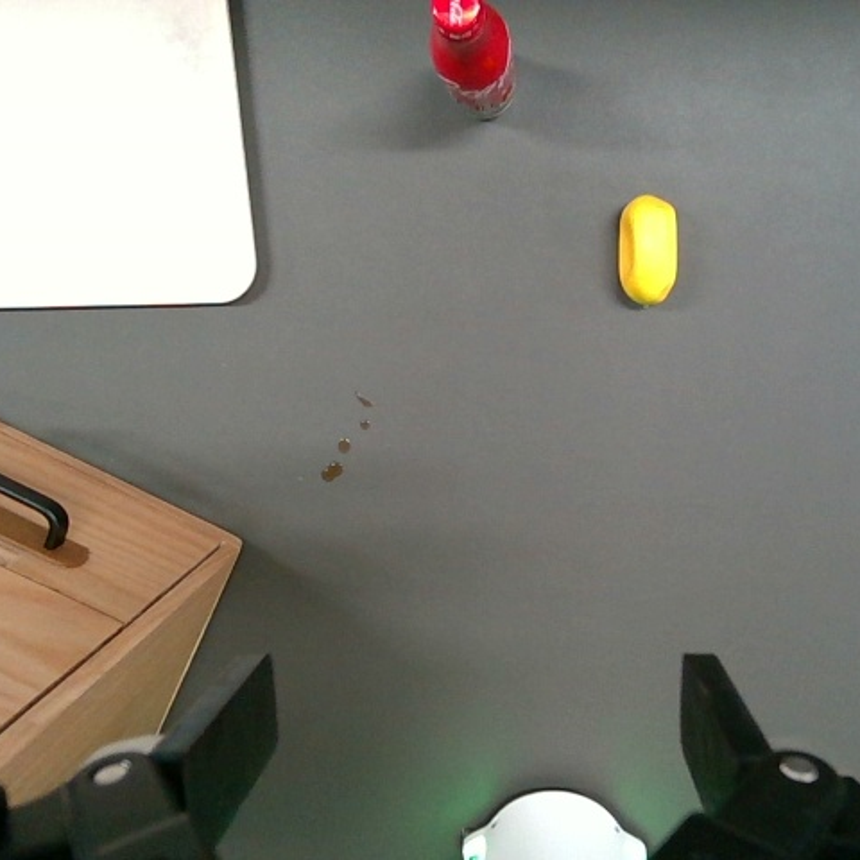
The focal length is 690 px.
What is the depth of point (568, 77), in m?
0.532
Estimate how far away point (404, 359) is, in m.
0.591
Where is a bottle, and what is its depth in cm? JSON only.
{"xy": [472, 52], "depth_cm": 39.4}
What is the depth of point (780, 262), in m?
0.563
